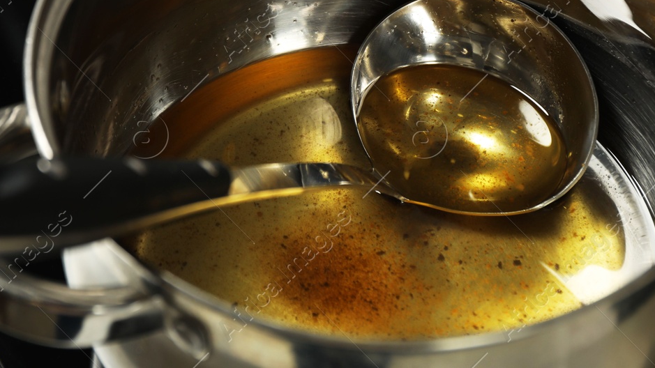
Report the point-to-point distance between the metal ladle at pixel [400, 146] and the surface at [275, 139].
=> My estimate is 4.7 cm.
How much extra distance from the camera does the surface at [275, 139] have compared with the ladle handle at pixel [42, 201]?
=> Approximately 16.4 cm.
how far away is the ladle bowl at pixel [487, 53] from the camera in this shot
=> Depth: 57.2 cm.
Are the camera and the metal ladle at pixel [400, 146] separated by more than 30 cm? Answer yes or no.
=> Yes.
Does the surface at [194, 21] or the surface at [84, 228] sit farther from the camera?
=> It would be the surface at [194, 21].
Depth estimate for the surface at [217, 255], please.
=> Close to 50.7 cm.
